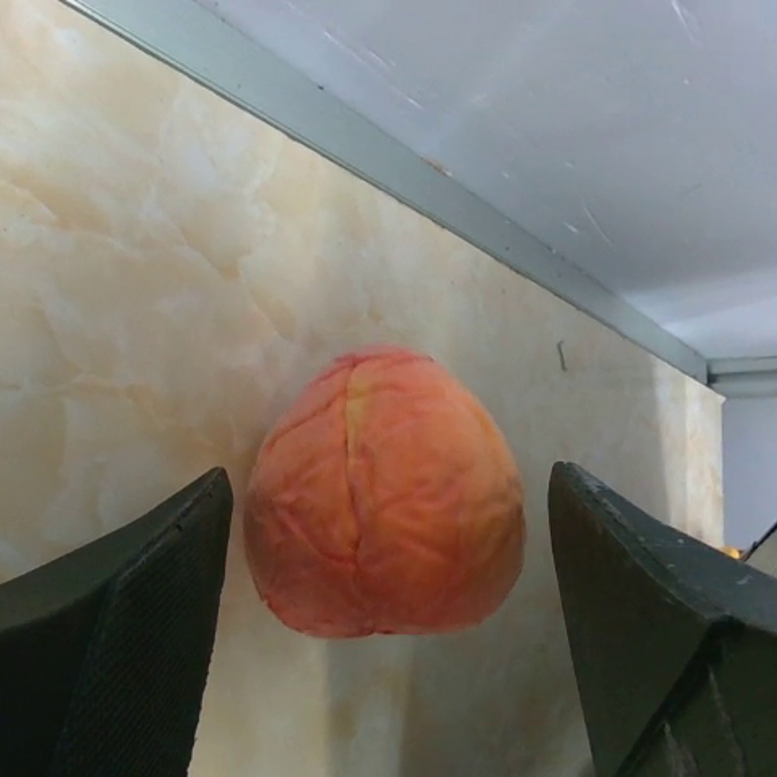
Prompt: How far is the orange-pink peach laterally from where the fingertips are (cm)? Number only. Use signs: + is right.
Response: -0.2

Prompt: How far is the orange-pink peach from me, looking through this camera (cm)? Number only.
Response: 12.5

